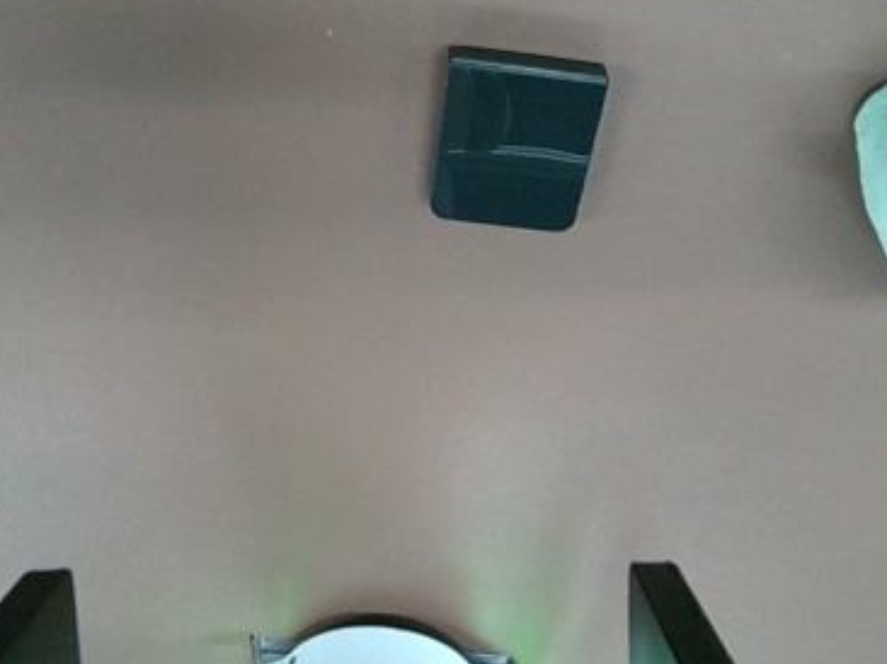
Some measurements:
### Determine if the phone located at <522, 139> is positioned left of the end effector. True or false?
false

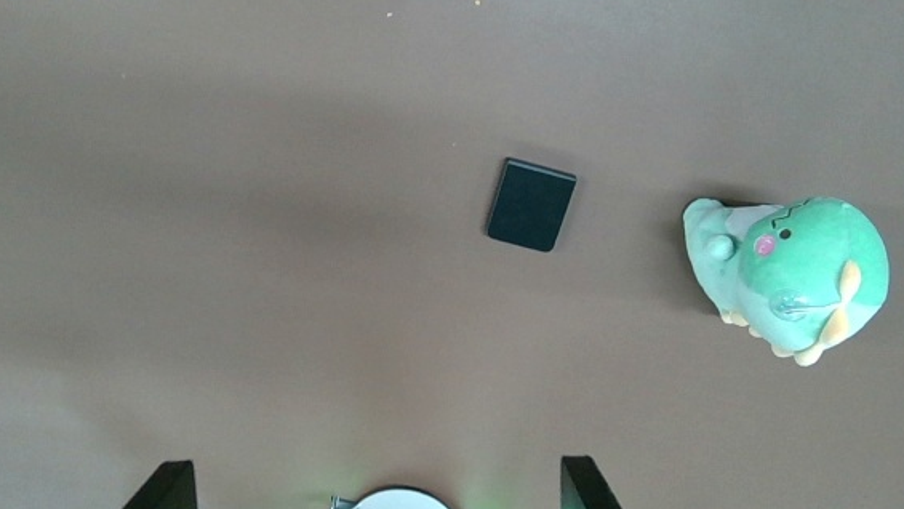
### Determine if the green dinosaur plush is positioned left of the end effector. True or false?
false

